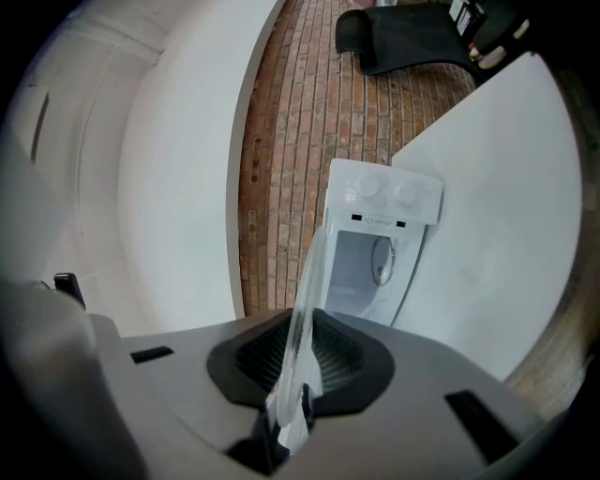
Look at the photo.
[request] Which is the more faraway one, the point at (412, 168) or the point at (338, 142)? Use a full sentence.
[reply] As for the point at (412, 168) and the point at (338, 142), the farther away is the point at (338, 142).
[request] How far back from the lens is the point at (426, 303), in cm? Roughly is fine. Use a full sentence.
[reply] Along the camera's viewing axis, the point at (426, 303) is 24 centimeters out.
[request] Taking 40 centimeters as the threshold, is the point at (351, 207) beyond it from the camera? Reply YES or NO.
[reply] NO.
